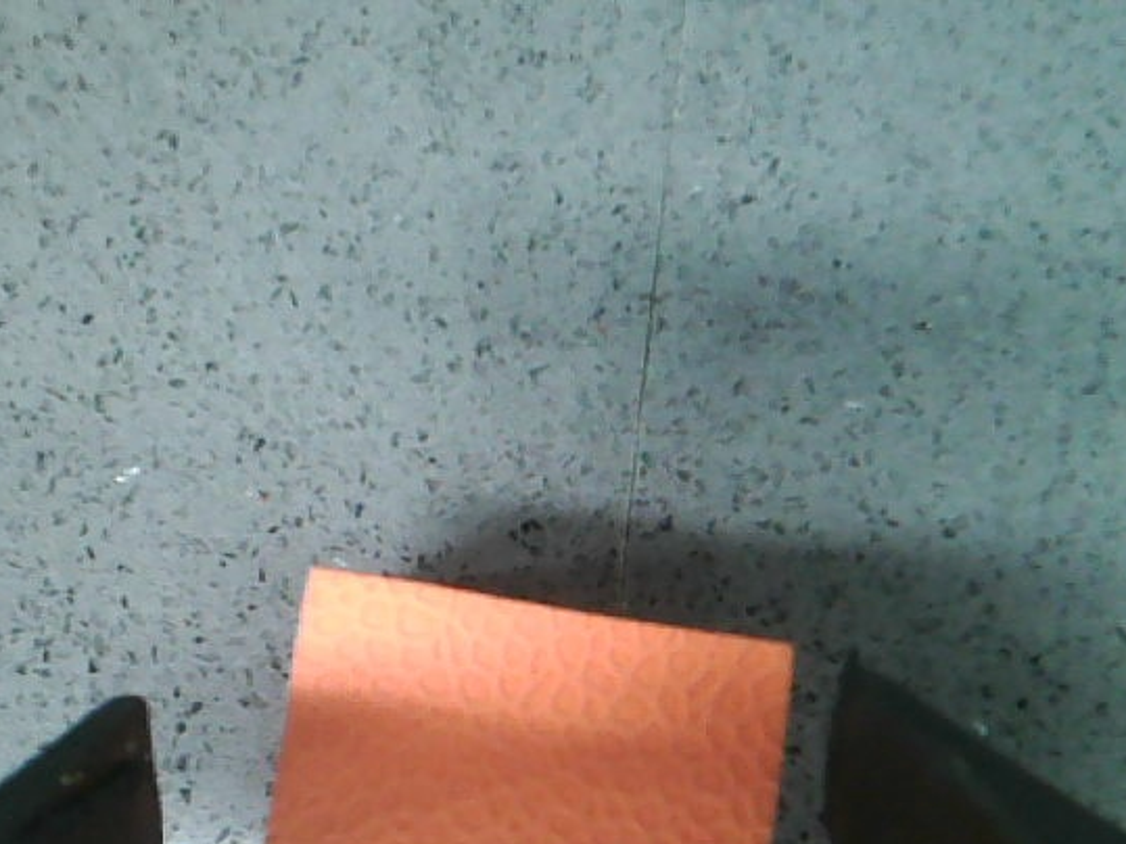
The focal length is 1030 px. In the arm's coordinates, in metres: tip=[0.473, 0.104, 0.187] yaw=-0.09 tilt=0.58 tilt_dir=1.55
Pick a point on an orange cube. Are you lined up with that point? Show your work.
Orange cube: pixel (523, 803)
Going straight down, the gripper lands at: (502, 756)
Error right in the image ≈ 0.003 m
Error up in the image ≈ -0.006 m
Image right, in the arm's axes = (cos(yaw), sin(yaw)) = (cos(-0.09), sin(-0.09)) = (0.996, -0.090)
Image up, in the arm's axes = (-sin(yaw), cos(yaw)) = (0.090, 0.996)
Move = error right × image right + error up × image up = 0.003 × (0.996, -0.090) + (-0.006) × (0.090, 0.996) = (0.002, -0.006) m
New position = tip + move = (0.473, 0.104) + (0.002, -0.006) = (0.475, 0.098) m
Distance to move = √(0.002² + (-0.006)²) = 0.006 m
Lined up (within 0.02 m)? 0.006 < 0.02, so yes
